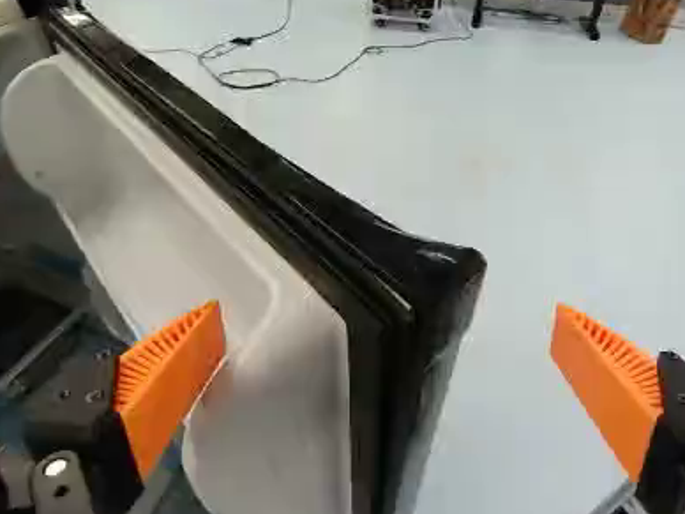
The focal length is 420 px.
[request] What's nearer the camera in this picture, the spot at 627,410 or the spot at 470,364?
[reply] The spot at 627,410.
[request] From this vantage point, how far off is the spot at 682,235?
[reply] 4.4 ft.
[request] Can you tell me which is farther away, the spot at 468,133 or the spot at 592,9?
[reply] The spot at 592,9.
